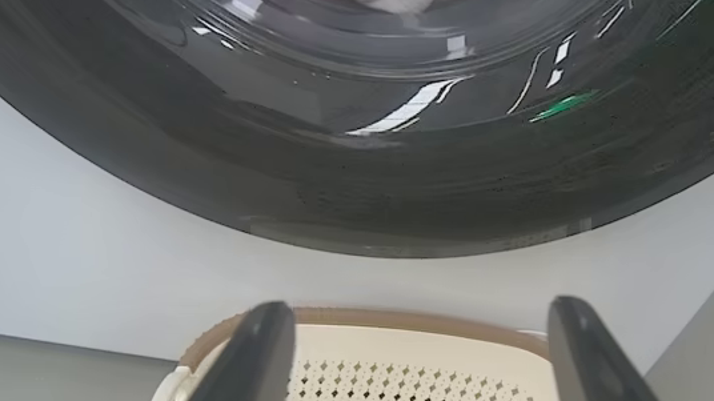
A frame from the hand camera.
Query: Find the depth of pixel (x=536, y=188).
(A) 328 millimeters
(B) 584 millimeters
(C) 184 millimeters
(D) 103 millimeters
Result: (A)
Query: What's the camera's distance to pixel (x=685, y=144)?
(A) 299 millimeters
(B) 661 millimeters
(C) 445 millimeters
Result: (A)
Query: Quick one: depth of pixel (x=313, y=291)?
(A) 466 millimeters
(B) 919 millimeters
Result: (A)
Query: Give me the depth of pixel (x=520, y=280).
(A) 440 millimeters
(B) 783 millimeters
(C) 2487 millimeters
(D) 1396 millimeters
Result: (A)
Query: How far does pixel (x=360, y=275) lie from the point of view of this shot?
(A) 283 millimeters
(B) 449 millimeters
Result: (B)
